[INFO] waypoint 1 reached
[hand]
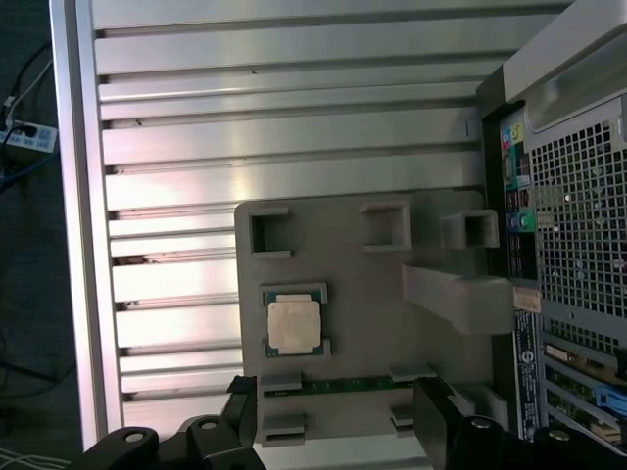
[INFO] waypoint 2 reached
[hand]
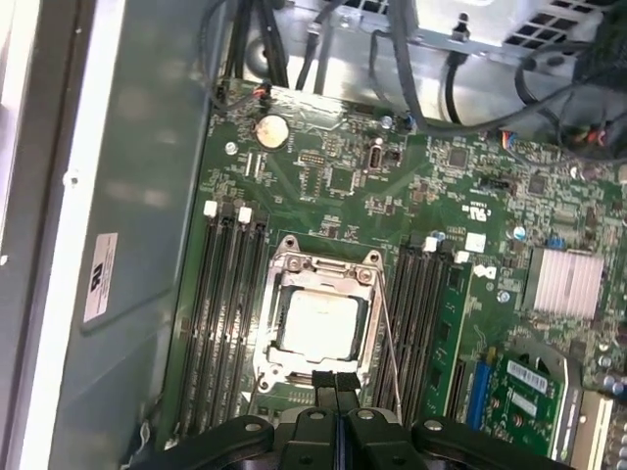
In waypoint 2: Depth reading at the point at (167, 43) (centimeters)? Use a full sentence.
From the lens, the point at (167, 43) is about 15.8 centimetres away.
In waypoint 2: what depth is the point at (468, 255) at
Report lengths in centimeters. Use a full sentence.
Relative to the camera, the point at (468, 255) sits at a depth of 24.0 centimetres.
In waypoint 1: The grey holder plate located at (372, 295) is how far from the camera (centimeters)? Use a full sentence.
The distance between the lens and the grey holder plate located at (372, 295) is 33.5 centimetres.
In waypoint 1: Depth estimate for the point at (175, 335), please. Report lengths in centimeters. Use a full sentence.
In camera coordinates, the point at (175, 335) has a depth of 33.6 centimetres.
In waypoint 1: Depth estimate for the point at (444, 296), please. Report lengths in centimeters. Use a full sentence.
Measured from the camera, the point at (444, 296) is 22.6 centimetres away.
